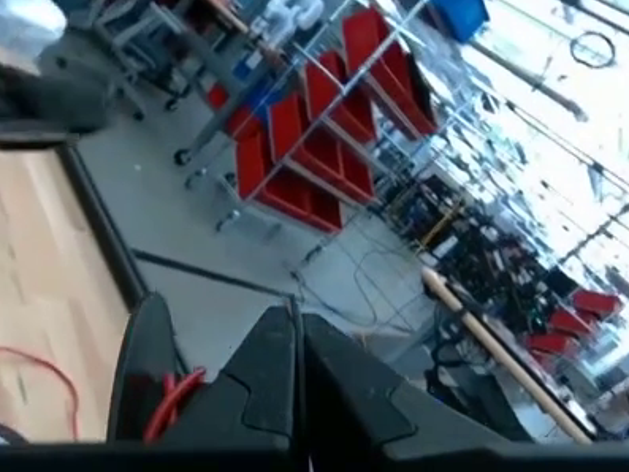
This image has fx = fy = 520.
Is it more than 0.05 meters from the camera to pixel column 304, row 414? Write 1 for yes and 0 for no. 1
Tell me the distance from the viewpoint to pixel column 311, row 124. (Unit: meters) I'd say 3.023 meters.
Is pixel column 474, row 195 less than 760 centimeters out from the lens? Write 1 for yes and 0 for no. 1
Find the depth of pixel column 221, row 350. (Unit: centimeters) The camera is 205.3 centimeters from pixel column 221, row 350.
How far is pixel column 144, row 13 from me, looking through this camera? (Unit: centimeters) About 323.3 centimeters.
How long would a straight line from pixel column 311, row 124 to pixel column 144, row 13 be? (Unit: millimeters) Straight line: 1361 millimeters.
